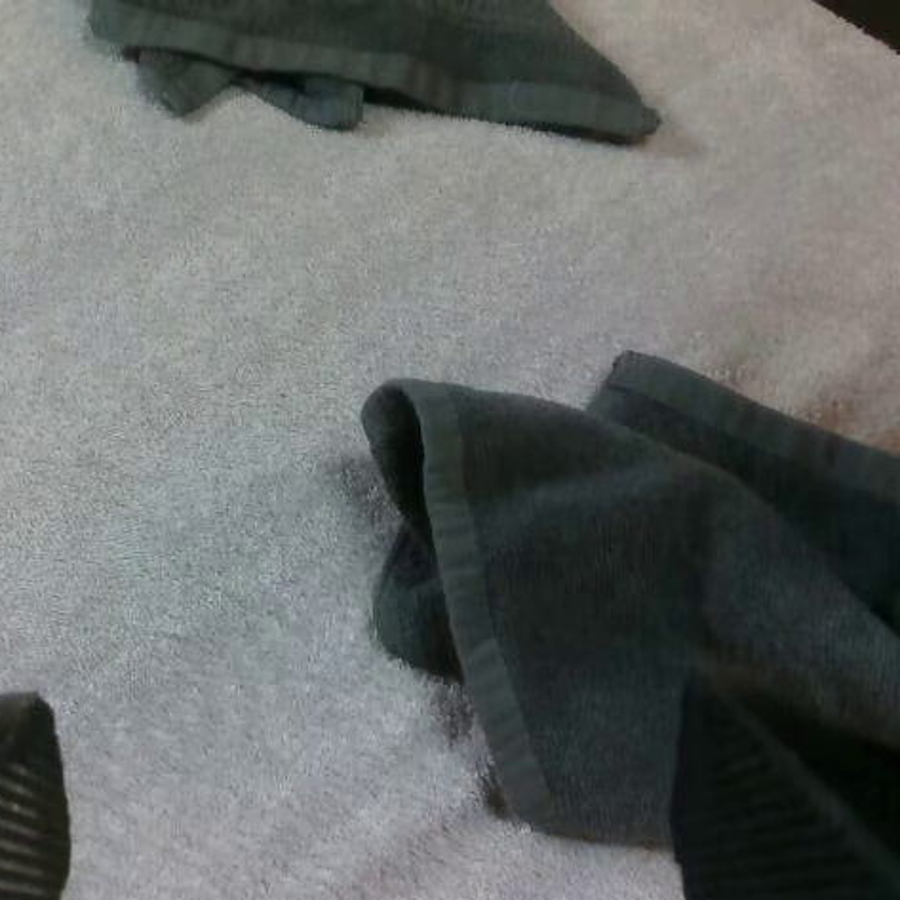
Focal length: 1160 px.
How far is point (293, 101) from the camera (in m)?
0.57
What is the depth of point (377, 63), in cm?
57.0
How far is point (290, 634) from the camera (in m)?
0.42
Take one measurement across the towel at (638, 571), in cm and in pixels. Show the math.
Physical size ≈ 18.3 cm
Opposite edges: (625, 356), (656, 844)
Apparent size = √((656 - 625)² + (844 - 356)²) = 489 px
